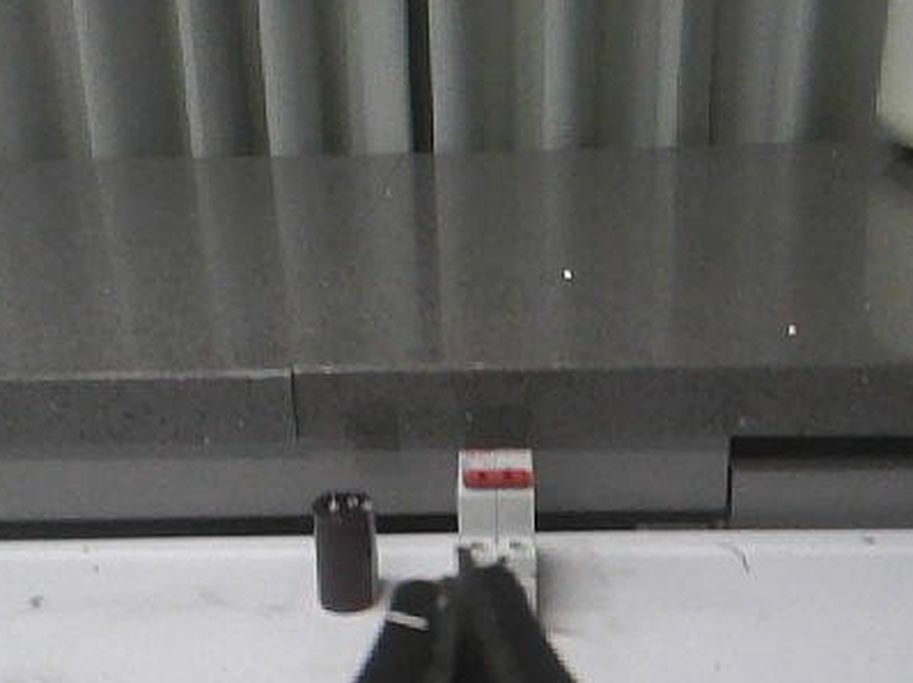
The maximum extent of the dark cylinder located at (342,514) is roughly 57 millimeters.
A grasp on the dark cylinder located at (342,514) requires a jaw opening of about 27 millimeters.
